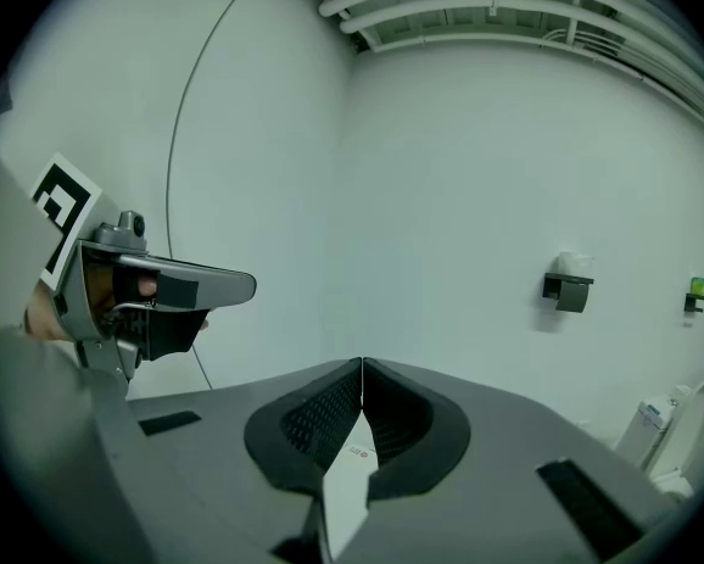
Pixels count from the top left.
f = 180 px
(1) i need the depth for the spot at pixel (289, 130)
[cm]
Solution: 61.7
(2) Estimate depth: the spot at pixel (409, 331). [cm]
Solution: 80.4
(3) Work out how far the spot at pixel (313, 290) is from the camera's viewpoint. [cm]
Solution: 92.1
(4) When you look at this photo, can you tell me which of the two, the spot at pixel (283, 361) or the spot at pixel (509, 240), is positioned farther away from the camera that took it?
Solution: spot at pixel (283, 361)
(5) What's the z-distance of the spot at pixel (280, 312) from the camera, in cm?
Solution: 74.8
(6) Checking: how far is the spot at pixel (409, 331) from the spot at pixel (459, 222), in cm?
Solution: 52.9
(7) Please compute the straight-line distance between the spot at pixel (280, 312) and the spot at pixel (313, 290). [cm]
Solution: 22.0
